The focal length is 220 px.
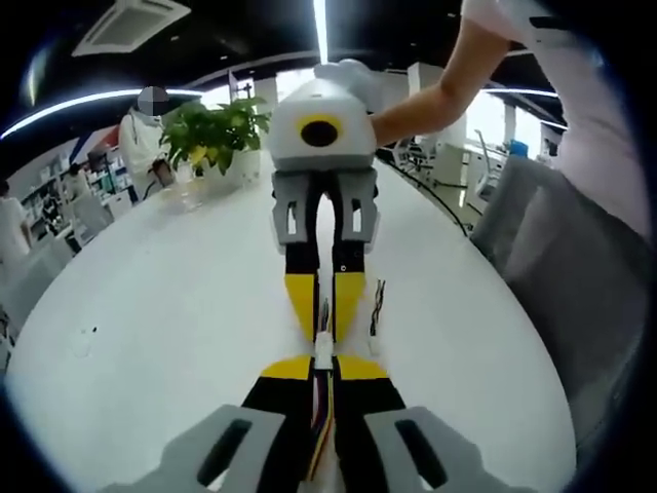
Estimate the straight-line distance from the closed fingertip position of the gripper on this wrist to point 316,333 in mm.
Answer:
20

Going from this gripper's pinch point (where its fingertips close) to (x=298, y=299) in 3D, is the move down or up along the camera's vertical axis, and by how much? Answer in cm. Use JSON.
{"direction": "up", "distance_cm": 2.1}

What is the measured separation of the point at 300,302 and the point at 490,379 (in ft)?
0.584

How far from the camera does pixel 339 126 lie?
11.8 centimetres

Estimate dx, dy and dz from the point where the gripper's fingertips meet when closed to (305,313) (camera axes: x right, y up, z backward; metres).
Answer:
(-0.011, 0.011, -0.017)

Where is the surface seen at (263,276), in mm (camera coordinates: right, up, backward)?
(-79, -27, -262)

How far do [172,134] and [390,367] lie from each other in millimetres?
748

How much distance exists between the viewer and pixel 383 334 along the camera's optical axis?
184 millimetres

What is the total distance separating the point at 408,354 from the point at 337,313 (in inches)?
3.21

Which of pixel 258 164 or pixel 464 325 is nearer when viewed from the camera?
pixel 464 325

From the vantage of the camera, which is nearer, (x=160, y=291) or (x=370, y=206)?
(x=370, y=206)

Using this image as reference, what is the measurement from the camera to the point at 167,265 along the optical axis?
0.967ft

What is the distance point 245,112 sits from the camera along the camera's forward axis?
493 mm

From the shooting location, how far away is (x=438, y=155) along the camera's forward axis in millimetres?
2913

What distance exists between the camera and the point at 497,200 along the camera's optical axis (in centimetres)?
25.9

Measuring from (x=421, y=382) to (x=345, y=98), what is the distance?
210 mm

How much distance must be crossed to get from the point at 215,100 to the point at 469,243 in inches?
238.68

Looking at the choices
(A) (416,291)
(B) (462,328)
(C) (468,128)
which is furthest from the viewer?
(C) (468,128)

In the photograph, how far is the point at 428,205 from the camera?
0.426m

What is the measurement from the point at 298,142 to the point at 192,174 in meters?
0.611

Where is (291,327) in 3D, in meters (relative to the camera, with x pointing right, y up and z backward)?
(-0.034, -0.069, -0.198)

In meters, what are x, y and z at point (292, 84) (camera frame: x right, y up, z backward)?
(-0.798, 3.965, -3.862)

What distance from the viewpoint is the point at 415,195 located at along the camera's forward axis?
19.01 inches

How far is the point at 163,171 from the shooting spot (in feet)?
3.143

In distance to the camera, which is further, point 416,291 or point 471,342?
point 416,291

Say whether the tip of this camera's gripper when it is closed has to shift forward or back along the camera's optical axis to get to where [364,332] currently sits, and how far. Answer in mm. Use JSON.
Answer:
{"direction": "forward", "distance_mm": 64}

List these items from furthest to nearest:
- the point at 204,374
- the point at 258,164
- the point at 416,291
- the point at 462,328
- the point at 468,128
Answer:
the point at 468,128 → the point at 258,164 → the point at 416,291 → the point at 462,328 → the point at 204,374
